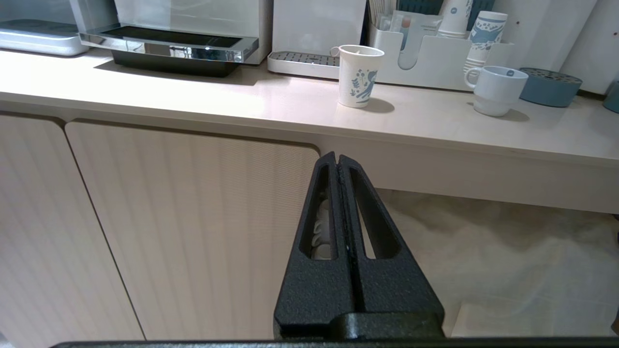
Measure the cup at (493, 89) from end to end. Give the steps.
Physical span ≈ 9.2 cm
Opposite edges: (466, 83), (518, 96)
Span in the image = √((518 - 466)² + (96 - 83)²) = 54 px
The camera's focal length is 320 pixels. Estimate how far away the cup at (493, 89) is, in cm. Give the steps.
Distance = focal length × physical span / span in the image = 320 × 9.2 / 54 = 54.5 cm
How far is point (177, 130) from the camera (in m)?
0.489
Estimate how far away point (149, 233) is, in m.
0.605
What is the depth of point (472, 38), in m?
0.651
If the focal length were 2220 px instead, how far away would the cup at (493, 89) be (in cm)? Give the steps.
Distance = focal length × physical span / span in the image = 2220 × 9.2 / 54 = 378.2 cm
